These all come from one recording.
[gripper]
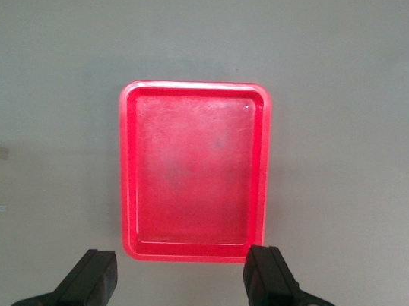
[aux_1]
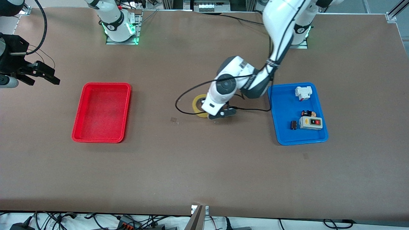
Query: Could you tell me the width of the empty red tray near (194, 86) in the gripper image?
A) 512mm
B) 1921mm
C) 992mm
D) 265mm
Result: D) 265mm
